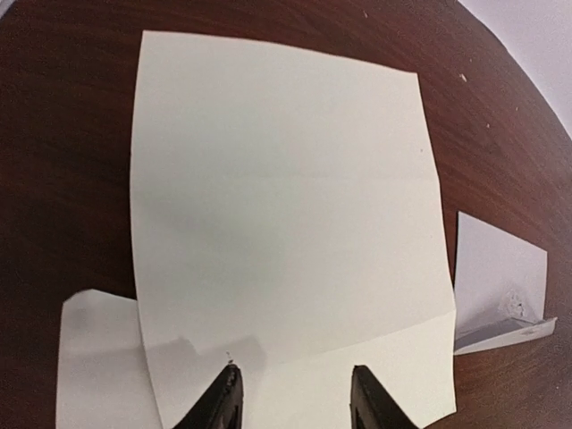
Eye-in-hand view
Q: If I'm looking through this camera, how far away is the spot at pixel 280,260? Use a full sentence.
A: Along the camera's viewing axis, the spot at pixel 280,260 is 14.4 centimetres out.
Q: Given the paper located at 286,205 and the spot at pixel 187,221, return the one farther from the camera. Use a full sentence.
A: Of the paper located at 286,205 and the spot at pixel 187,221, the one farther from the camera is the paper located at 286,205.
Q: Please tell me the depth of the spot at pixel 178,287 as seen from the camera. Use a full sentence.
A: The scene depth at the spot at pixel 178,287 is 12.3 centimetres.
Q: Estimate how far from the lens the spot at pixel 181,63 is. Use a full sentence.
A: The spot at pixel 181,63 has a depth from the camera of 13.4 centimetres.
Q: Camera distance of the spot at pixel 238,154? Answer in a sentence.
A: The distance from the camera to the spot at pixel 238,154 comes out to 14.2 centimetres.
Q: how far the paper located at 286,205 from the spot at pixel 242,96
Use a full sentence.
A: The direct distance between the paper located at 286,205 and the spot at pixel 242,96 works out to 6.2 centimetres.
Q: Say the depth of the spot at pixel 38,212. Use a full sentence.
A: The scene depth at the spot at pixel 38,212 is 9.9 centimetres.
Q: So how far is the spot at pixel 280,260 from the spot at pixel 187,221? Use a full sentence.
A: The estimated distance from the spot at pixel 187,221 to the spot at pixel 280,260 is 4.8 centimetres.
